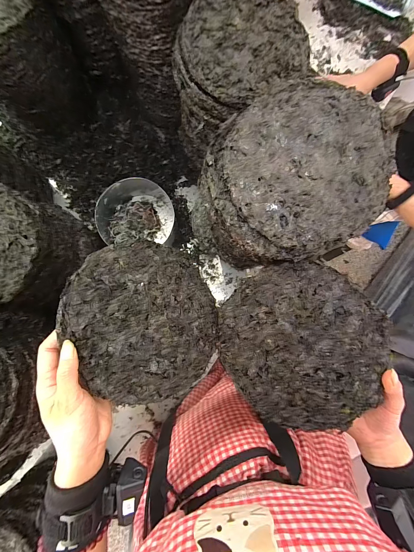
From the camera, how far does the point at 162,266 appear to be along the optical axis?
1.090 ft

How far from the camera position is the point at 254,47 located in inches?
14.50

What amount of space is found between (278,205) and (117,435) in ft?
2.095

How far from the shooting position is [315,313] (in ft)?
0.988

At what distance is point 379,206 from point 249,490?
34.2 centimetres

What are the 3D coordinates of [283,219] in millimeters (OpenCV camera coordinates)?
(90, -66, 283)

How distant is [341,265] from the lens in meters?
1.461

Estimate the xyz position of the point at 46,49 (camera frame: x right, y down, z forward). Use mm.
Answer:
(-307, -434, 463)

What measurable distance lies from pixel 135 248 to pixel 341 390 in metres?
0.299

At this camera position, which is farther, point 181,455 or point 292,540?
point 181,455

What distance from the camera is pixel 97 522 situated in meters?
0.257

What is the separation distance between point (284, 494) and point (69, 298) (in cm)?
30.3

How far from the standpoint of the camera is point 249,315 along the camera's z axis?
1.069ft

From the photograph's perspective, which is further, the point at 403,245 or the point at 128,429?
the point at 403,245

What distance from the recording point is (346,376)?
277 mm

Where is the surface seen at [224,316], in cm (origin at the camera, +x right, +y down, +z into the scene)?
(2.5, 5.7, 34.0)

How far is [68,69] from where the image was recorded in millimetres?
528

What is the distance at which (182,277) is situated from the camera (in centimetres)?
34.2

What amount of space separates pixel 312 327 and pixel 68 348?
0.286 meters

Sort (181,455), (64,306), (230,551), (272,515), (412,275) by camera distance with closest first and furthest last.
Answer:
(230,551)
(272,515)
(64,306)
(181,455)
(412,275)

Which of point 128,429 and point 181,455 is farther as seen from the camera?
point 128,429

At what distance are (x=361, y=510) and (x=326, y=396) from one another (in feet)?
0.316

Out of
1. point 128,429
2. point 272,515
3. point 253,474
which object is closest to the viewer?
point 272,515
